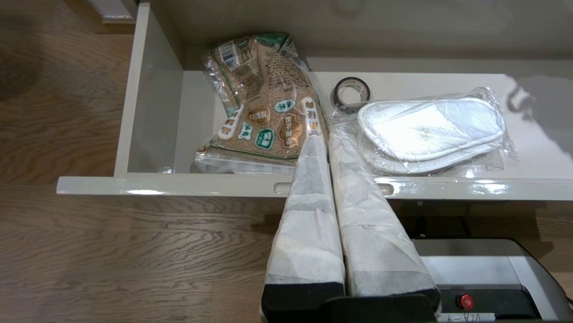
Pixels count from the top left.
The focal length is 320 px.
(1) how much further is the surface at (213,241) than the surface at (485,303) from the cam
I need it in millimeters. Just the number.
Solution: 294
(2) how much further is the surface at (40,0) than the surface at (445,263) from the cam
I need it in millimeters. Just the number.
Solution: 494
(3) how much further is the surface at (94,20) than the surface at (119,175) from the cam
I need it in millimeters. Just the number.
Solution: 681
(4) Give me the depth of the surface at (390,89). I need it in millimeters. Just the number.
Solution: 590
(5) How far does the surface at (119,175) sit from the surface at (390,89), in millimeters? Just the number.
Solution: 466
(6) What is the direct line distance between the surface at (213,241) and the surface at (94,20), in millimeters? Just the number.
Solution: 831
(7) Please compute the straight-line distance between the surface at (40,0) and the surface at (445,263). I need it in millimeters. Just the number.
Solution: 1502
